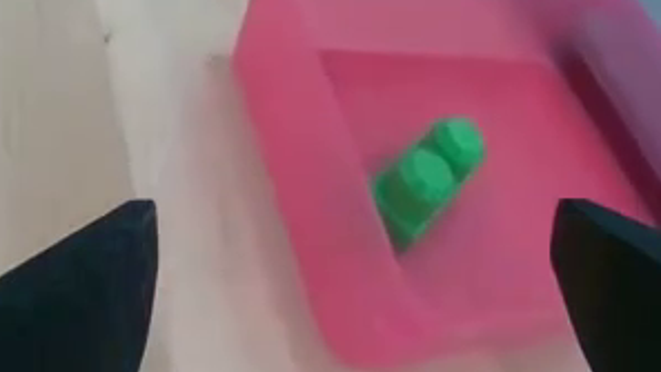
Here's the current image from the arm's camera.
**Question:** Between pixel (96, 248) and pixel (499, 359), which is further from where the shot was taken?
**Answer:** pixel (499, 359)

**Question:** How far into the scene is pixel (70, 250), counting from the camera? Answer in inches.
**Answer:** 3.4

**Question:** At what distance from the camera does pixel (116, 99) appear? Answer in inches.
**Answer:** 11.4

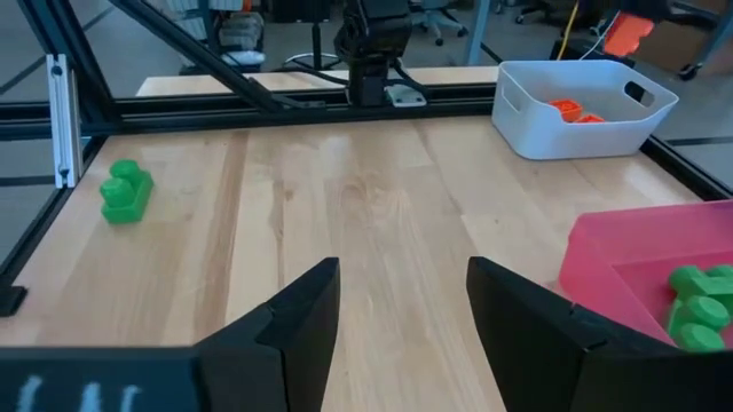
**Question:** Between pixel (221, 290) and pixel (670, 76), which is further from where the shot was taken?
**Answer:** pixel (670, 76)

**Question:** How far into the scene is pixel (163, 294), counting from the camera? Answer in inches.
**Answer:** 12.1

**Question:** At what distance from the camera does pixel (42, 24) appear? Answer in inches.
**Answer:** 15.4

